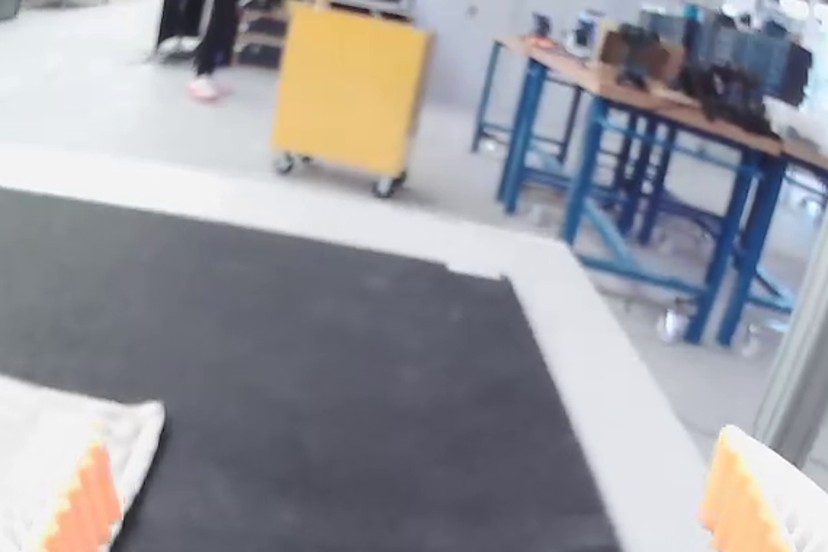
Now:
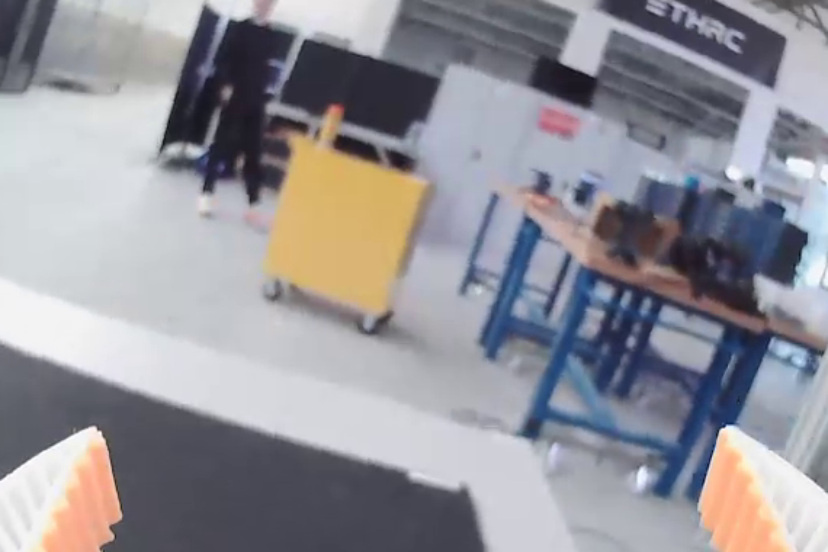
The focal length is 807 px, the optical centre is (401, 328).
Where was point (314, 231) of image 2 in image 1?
[320, 96]
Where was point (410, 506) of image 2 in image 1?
[452, 292]
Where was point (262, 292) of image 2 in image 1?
[273, 168]
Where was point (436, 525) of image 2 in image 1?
[482, 308]
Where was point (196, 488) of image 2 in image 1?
[226, 290]
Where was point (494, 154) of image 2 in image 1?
[490, 12]
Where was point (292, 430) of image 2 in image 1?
[321, 236]
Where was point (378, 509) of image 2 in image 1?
[419, 295]
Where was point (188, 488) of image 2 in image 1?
[216, 291]
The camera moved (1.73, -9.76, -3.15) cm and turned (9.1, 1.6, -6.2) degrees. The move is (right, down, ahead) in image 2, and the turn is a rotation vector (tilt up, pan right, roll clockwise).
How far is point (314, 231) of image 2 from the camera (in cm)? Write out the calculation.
In image 1: (320, 96)
Lens distortion: too large to triangulate
Depth by eye: about 427.0 cm
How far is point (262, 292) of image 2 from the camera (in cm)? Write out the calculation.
In image 1: (273, 168)
Lens distortion: small
Without the rotation = (273, 168) rotated by (-9.1, -1.6, 6.2) degrees = (263, 284)
Shift in y = 284 - 292 = -8 px, too small to triangulate
Depth by eye: about 445.2 cm
